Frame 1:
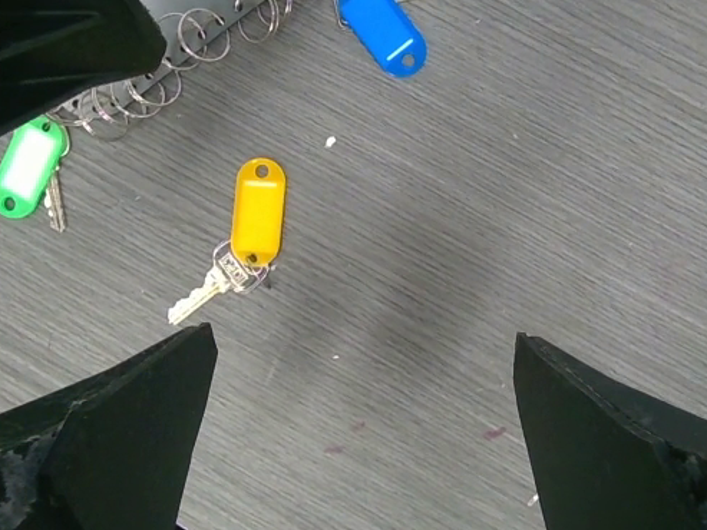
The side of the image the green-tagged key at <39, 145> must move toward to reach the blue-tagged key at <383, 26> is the right.
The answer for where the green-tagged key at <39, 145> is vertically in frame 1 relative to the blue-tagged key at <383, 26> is down.
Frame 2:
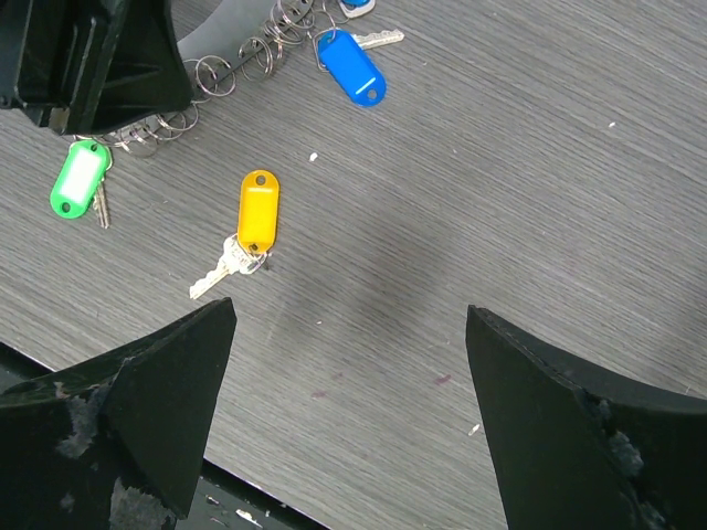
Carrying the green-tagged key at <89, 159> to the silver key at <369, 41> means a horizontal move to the right in the frame.
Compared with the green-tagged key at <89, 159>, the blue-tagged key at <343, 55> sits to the right in the photo.
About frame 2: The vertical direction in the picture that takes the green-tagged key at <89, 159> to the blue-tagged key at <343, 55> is up.
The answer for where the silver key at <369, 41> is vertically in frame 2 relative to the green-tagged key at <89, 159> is up.
